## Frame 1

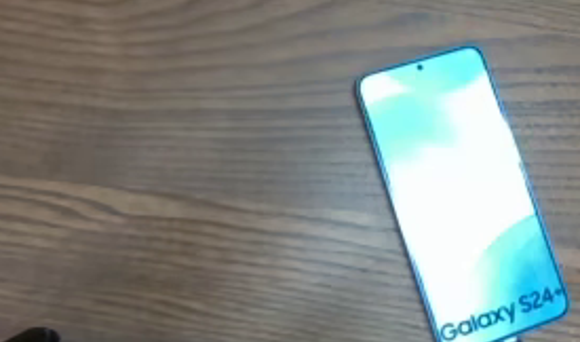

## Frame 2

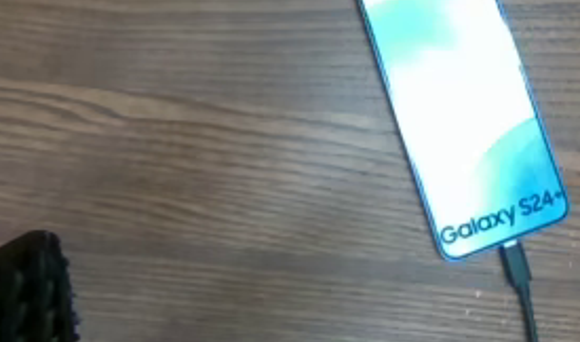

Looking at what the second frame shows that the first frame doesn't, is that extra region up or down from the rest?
Down.
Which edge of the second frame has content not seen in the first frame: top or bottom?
Bottom.
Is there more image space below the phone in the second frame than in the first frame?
Yes.
